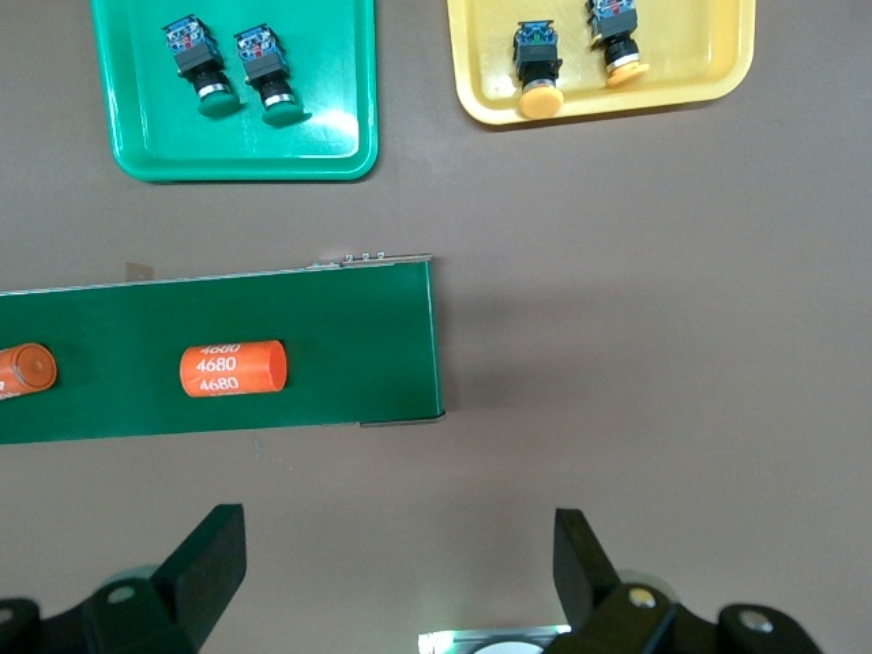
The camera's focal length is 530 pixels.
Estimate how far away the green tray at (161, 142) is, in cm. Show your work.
True size: about 25.3 cm
Opposite edges: (104, 91), (375, 91)
Apparent size = 375 - 104 = 271 px
Distance = focal length * true size / apparent size = 530 * 25.3 / 271 = 49.5 cm
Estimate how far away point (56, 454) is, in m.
0.600
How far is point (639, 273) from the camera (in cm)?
53.8
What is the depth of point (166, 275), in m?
0.549
